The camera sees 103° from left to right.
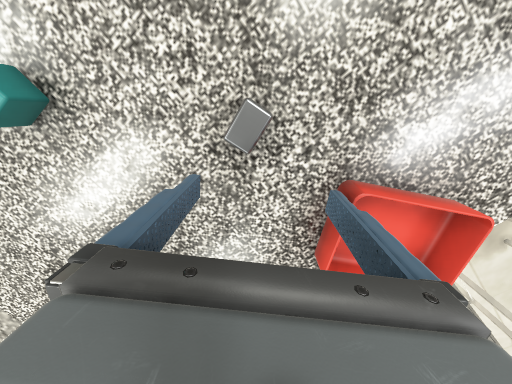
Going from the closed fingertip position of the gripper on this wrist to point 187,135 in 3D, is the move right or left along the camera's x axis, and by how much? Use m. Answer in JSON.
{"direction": "left", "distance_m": 0.080}

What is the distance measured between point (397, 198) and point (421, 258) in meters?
0.131

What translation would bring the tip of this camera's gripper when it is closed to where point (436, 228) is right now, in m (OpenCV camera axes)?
(0.206, 0.042, 0.035)

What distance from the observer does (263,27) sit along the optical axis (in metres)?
0.180

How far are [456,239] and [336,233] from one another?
138mm

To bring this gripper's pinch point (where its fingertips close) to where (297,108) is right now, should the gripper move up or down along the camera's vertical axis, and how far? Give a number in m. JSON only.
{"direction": "up", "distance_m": 0.084}

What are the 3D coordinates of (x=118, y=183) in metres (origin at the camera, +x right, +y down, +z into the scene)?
(-0.158, -0.010, 0.237)

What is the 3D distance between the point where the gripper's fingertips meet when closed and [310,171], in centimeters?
6.0

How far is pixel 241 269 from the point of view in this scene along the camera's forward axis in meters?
0.073

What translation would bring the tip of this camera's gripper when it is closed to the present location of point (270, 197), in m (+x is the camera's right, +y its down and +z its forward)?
(0.009, 0.005, 0.030)

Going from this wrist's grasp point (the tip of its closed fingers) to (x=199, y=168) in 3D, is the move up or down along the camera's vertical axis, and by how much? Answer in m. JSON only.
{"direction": "up", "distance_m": 0.027}

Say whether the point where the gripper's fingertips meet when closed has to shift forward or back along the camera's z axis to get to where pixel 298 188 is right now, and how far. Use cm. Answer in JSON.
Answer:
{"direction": "forward", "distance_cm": 2.5}

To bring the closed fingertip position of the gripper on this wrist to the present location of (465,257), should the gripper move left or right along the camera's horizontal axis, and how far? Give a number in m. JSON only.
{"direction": "right", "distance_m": 0.208}

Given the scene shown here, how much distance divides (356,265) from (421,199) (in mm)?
110

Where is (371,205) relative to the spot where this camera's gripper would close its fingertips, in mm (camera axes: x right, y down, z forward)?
(124, 14, 27)

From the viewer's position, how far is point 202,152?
0.725ft

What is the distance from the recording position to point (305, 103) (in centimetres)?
20.1

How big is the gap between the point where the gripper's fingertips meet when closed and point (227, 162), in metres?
0.054

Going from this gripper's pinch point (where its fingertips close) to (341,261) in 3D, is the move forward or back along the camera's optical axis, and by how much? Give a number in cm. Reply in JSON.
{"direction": "forward", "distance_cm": 5.3}

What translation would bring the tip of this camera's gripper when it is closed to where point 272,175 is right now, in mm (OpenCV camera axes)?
(10, -20, 21)
